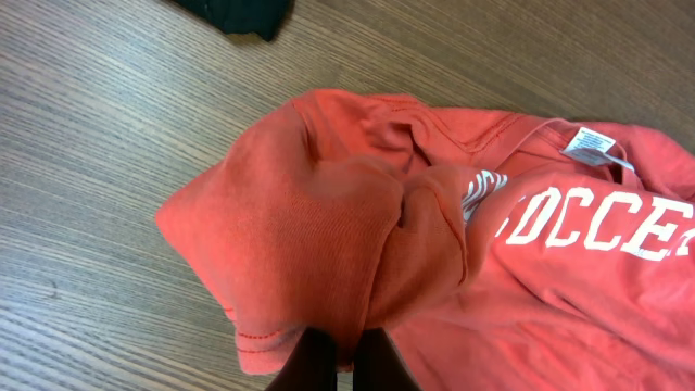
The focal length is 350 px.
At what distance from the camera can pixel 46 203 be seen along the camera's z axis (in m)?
0.203

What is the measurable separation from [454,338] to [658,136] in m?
0.232

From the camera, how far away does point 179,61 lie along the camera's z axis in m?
0.213

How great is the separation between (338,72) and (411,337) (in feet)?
0.603

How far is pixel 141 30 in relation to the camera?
0.207 m

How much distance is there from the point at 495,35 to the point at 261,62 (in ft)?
0.560

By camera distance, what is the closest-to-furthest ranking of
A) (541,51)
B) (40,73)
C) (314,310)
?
1. (314,310)
2. (40,73)
3. (541,51)

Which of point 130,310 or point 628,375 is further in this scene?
point 628,375

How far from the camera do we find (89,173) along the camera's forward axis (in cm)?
20.7

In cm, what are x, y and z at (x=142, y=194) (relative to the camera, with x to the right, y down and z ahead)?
(-12.6, -0.1, 21.5)

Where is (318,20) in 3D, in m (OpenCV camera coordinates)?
(-0.019, -0.115, 0.229)

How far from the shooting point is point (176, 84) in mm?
213

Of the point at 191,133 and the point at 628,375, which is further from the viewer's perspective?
the point at 628,375

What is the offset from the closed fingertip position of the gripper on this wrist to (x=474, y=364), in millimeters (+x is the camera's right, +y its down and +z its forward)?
(90, 85, 151)

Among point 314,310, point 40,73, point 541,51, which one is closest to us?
point 314,310

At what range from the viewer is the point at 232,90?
221 mm

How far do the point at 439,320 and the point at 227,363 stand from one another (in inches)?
5.70

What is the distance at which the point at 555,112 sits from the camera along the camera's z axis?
275mm

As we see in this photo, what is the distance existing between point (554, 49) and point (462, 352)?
237 millimetres

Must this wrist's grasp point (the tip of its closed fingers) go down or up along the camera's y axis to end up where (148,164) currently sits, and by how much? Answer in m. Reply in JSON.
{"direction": "up", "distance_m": 0.053}

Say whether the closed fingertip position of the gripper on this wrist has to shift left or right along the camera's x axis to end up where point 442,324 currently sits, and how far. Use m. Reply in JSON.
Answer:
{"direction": "right", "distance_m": 0.064}

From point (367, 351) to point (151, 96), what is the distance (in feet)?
0.684

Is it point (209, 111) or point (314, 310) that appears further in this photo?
point (209, 111)

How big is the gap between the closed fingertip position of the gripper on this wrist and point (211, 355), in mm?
179

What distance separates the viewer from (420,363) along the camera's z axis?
9.50 inches

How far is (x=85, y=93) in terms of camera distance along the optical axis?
0.666ft

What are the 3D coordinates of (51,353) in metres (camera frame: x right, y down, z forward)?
(-0.179, 0.095, 0.211)
